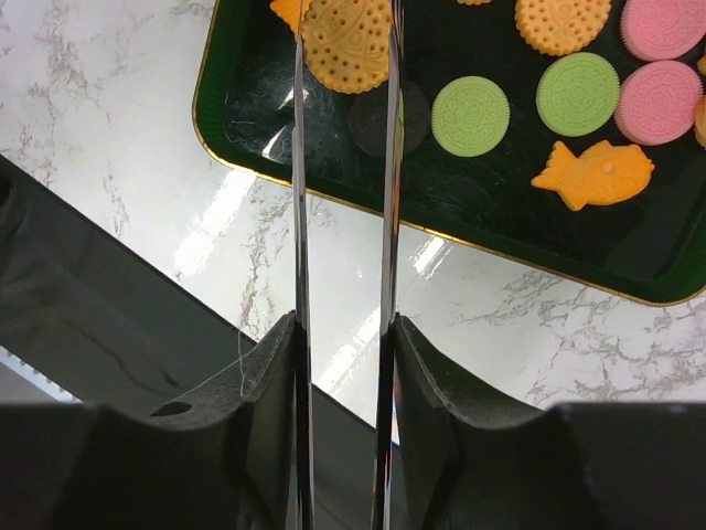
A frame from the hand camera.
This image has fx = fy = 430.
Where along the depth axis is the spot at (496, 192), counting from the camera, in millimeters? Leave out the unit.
260
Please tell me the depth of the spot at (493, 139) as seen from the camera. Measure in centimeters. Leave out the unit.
24.7
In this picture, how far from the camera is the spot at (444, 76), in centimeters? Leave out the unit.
24.8
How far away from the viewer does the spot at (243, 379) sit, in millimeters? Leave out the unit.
90
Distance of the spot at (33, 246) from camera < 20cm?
Nope
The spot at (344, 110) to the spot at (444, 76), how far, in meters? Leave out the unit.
0.061
